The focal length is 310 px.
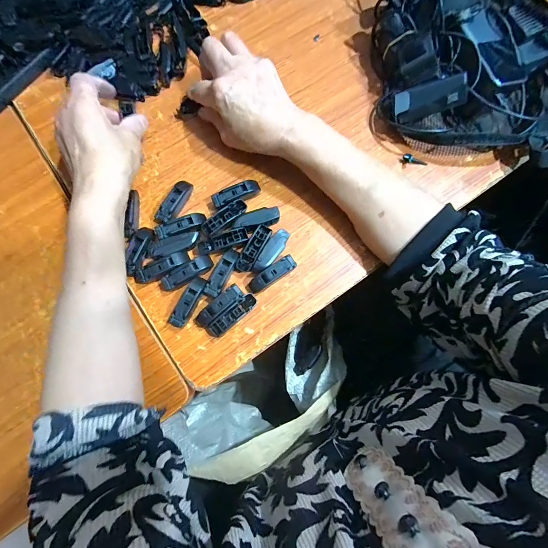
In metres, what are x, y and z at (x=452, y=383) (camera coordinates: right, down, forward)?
(0.155, 0.095, 0.266)

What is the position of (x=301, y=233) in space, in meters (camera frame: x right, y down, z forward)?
(0.032, -0.047, 0.349)

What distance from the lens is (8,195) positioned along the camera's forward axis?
0.350 meters

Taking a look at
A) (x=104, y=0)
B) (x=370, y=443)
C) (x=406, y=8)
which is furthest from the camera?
(x=104, y=0)

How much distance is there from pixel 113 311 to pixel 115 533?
15.2cm

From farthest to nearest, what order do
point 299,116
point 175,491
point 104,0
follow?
1. point 104,0
2. point 299,116
3. point 175,491

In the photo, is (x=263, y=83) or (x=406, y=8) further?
(x=406, y=8)

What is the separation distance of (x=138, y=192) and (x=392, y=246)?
0.947ft

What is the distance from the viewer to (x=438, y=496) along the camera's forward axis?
182 mm

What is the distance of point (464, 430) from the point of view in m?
0.211

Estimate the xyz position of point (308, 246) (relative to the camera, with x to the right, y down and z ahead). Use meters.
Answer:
(0.039, -0.031, 0.348)

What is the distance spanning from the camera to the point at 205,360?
1.046ft

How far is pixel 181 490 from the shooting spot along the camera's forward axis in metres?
0.241

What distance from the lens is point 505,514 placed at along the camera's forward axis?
15.4 centimetres

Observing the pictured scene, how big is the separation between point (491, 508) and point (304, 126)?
0.320 m

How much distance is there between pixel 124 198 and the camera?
296mm

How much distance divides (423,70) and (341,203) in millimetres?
178

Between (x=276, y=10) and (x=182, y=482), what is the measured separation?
1.833 feet

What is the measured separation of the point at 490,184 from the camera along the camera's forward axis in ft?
1.208

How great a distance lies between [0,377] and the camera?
30.6 centimetres

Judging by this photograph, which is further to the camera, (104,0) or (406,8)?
(104,0)

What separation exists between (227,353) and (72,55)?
0.400 m

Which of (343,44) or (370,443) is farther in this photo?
(343,44)
